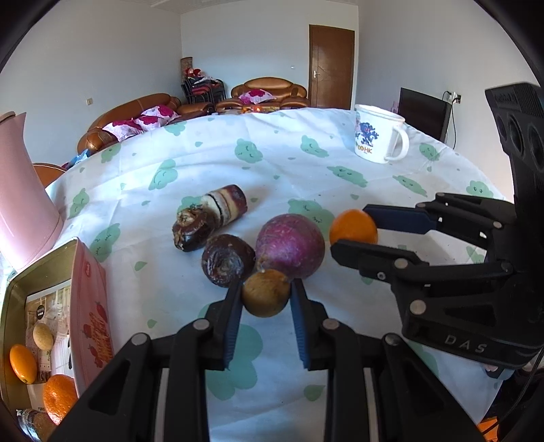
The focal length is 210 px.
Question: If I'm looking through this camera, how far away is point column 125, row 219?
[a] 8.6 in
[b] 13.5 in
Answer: [a] 8.6 in

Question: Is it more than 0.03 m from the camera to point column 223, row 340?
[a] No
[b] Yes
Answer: [b] Yes

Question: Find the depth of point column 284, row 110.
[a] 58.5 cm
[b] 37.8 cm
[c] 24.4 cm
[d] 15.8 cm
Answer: [b] 37.8 cm

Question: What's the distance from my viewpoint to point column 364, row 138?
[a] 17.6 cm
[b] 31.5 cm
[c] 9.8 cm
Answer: [b] 31.5 cm

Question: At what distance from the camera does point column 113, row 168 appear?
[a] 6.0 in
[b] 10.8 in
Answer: [b] 10.8 in

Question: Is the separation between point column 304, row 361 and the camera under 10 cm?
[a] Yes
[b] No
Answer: [a] Yes

